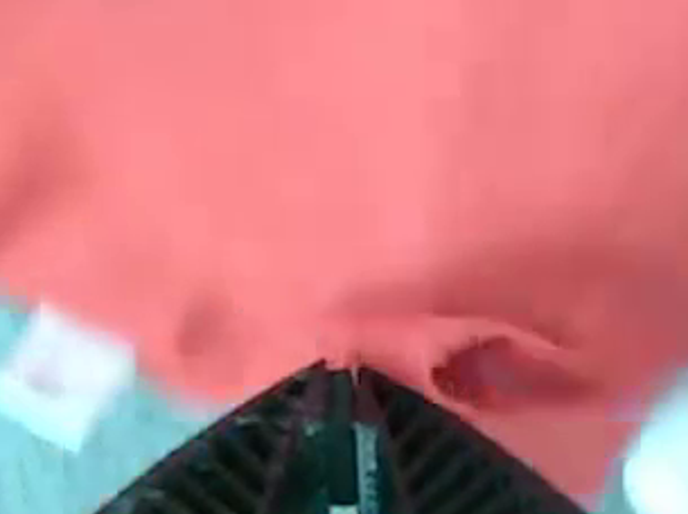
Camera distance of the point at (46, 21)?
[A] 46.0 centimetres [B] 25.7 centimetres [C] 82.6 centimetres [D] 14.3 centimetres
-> D
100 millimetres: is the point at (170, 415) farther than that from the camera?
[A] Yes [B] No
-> A
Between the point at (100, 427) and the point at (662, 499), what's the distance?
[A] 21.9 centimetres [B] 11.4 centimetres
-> B
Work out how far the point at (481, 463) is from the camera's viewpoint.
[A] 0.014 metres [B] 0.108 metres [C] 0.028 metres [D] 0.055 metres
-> B
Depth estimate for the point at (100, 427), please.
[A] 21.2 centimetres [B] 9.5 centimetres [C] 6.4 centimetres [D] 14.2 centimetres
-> A
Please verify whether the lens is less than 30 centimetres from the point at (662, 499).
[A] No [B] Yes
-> B
